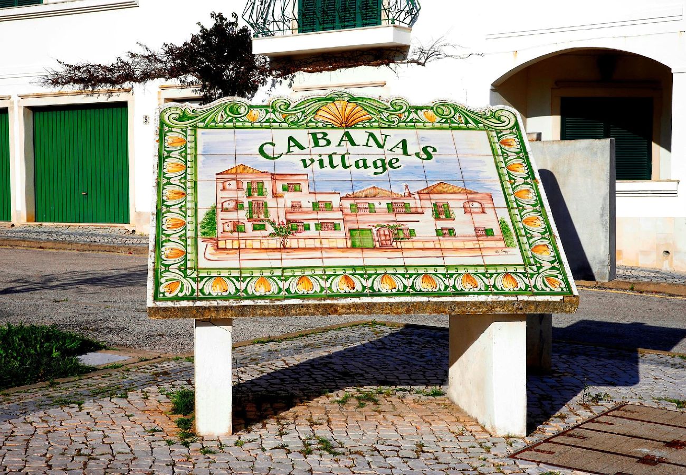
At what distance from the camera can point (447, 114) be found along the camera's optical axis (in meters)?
5.68

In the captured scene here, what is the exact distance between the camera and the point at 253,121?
548 cm

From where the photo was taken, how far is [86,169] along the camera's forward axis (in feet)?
64.8

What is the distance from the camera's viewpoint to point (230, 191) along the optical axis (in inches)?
199

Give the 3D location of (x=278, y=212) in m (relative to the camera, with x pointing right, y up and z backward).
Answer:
(-0.36, 0.14, -4.99)

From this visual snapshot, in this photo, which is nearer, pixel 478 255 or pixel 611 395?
pixel 478 255

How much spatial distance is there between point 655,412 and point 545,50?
34.9 ft

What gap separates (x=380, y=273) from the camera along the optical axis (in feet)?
15.6

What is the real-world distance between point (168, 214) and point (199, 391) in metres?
0.99

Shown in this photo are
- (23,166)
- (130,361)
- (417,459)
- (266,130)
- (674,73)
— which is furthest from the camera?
(23,166)

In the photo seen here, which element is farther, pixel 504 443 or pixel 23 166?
pixel 23 166

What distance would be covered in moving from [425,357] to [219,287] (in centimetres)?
307

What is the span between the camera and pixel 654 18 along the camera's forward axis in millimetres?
14102

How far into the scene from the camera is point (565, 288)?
4832mm

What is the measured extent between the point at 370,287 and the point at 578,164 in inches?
78.6

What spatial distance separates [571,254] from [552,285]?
4.07 feet

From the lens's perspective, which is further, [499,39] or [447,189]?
[499,39]

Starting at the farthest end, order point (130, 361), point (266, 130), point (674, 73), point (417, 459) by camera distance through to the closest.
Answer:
point (674, 73) → point (130, 361) → point (266, 130) → point (417, 459)

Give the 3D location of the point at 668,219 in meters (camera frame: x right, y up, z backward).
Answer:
(5.22, 0.29, -14.17)

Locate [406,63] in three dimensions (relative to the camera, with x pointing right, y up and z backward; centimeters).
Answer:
(118, 327, -1658)

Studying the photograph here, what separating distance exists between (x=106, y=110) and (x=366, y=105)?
15.0 metres

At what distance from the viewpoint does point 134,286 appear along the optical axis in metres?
11.8

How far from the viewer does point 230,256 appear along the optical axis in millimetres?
4742
